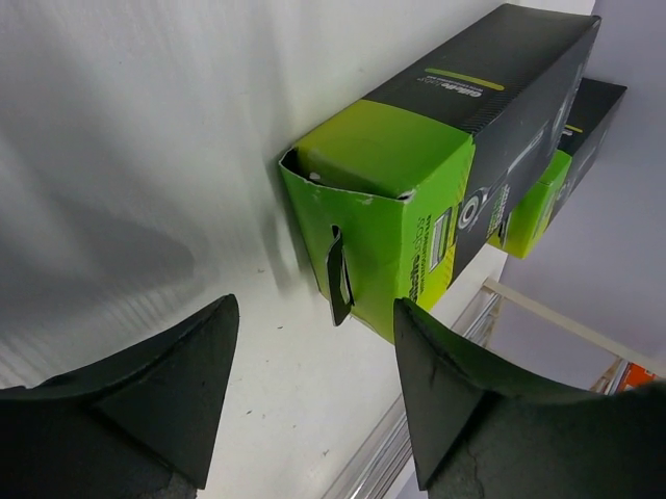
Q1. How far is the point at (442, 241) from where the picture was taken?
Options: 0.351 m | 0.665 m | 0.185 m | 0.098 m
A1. 0.185 m

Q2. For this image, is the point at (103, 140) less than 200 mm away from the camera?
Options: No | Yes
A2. Yes

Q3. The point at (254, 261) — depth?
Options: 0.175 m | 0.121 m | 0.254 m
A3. 0.175 m

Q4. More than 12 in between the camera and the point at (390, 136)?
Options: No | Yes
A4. No

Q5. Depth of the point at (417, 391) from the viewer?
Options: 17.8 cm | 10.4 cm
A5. 10.4 cm

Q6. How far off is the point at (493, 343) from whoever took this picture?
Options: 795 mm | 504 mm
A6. 795 mm

